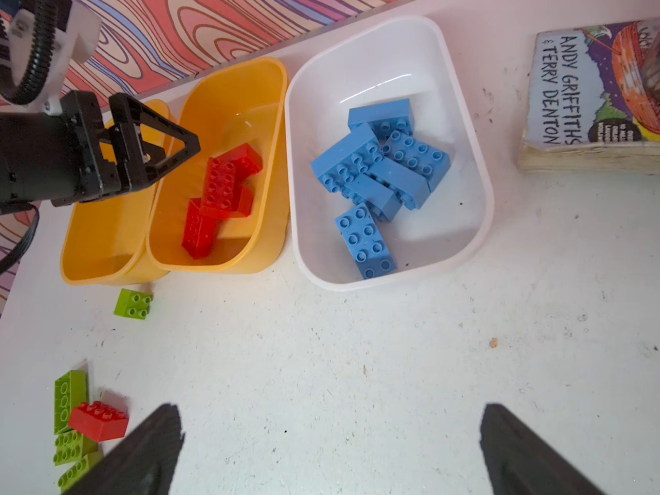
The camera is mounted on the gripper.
lateral move to align with the book at (608, 98) (centimeters; positive means right) = +22.7
lateral move to align with the small green brick at (134, 303) (centimeters; positive means right) = -24.0
lateral move to align with the white tub at (389, 28) (centimeters; use signs: + is right) = +6.9
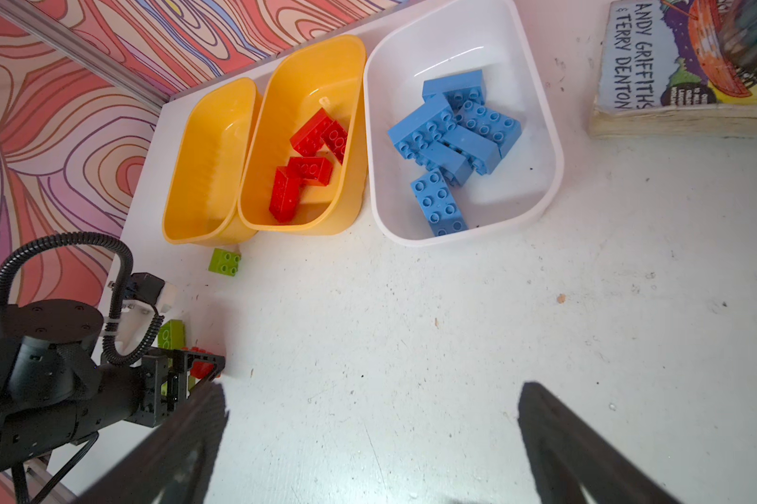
lateral move to align with the small green lego at (224, 262) (centimeters; use signs: + is right) = -19.8
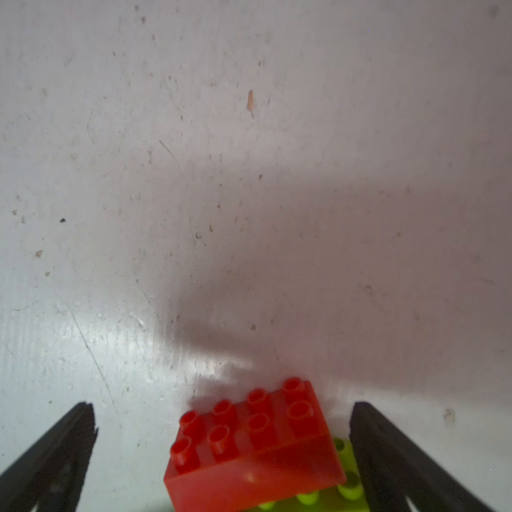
lateral move to align with the lime green brick at (348, 489) (centimeters; positive means right) = +4.8
